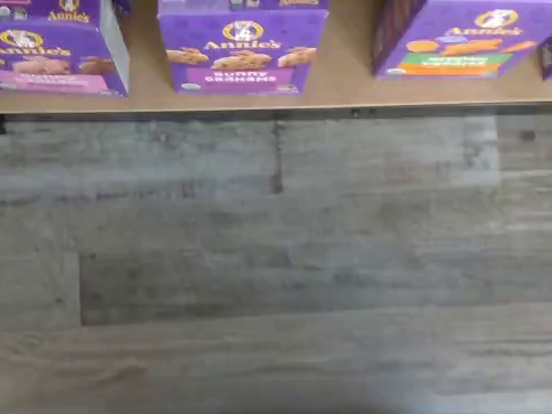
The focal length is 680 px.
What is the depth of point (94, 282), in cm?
79.5
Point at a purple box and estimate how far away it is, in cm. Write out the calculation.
Position in the image: (240, 26)
Edges: (161, 29), (323, 29)
Span in pixels = 323 - 161 = 162 px
True span ≈ 13.7 cm
Depth = focal length * true span / span in pixels = 680 * 13.7 / 162 = 57.5 cm
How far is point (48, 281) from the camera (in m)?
0.794
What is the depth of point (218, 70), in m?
0.670
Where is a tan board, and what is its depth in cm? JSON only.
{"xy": [341, 82], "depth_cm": 76.1}
